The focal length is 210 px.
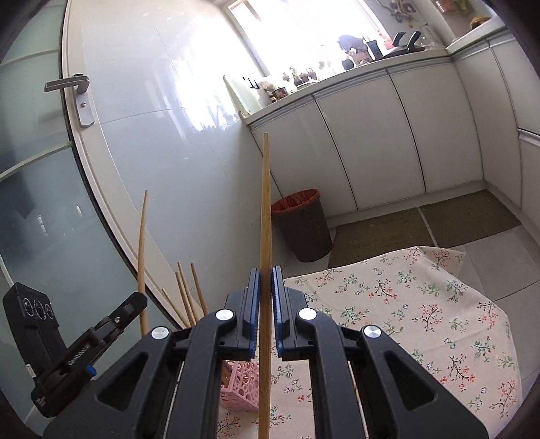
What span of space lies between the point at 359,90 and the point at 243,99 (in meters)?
0.656

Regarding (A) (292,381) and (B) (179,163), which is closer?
(A) (292,381)

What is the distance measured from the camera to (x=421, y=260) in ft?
1.038

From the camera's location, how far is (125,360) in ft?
0.156

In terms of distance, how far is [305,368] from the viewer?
10.53 inches

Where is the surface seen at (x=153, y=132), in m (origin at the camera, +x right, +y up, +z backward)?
(-0.384, 0.314, -0.588)

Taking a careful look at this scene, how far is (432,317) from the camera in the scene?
0.223 meters

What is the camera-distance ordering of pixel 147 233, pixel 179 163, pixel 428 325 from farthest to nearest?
pixel 179 163 → pixel 147 233 → pixel 428 325

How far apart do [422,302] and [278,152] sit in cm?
99.5

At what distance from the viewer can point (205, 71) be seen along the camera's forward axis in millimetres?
860

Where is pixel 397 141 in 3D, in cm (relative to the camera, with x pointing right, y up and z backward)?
(62.2, 39.2, -79.0)

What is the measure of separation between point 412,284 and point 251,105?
122.9 centimetres

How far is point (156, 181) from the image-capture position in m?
0.580

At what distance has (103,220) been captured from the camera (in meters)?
0.338

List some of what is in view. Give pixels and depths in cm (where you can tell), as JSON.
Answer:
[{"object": "handle", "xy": [82, 84]}, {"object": "red liner", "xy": [299, 200]}, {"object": "pink perforated holder", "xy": [240, 389], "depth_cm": 20.8}, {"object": "floral tablecloth", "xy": [405, 304], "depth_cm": 27.5}]

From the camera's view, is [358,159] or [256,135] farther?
[256,135]

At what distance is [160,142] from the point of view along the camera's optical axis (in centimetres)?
60.8

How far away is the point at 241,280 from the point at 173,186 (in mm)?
438
